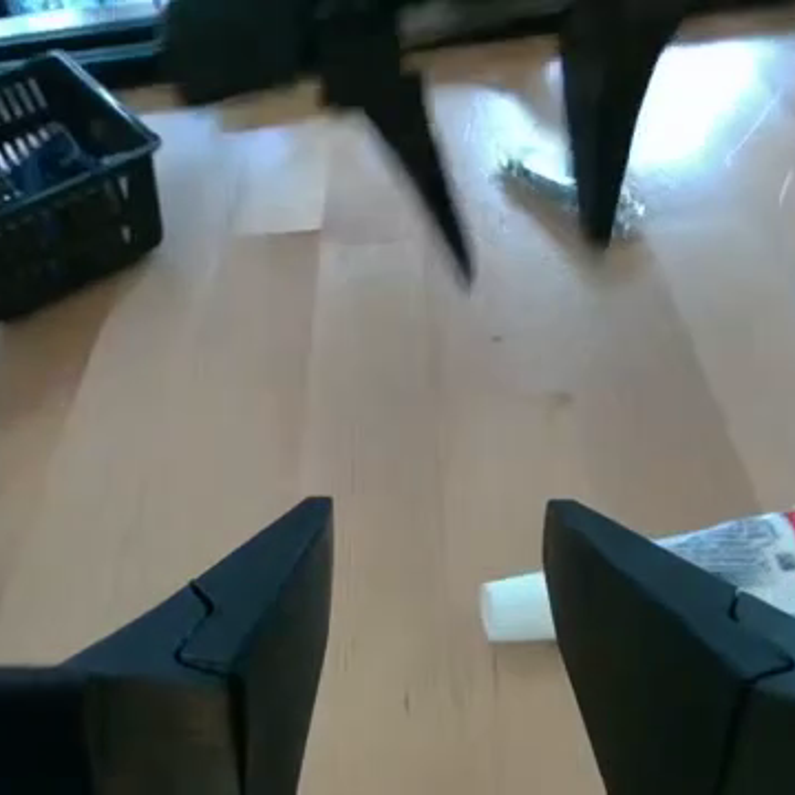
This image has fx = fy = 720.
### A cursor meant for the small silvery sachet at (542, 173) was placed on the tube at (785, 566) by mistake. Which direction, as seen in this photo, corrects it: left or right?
left

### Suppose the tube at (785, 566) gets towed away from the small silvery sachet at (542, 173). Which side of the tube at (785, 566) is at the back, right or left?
left

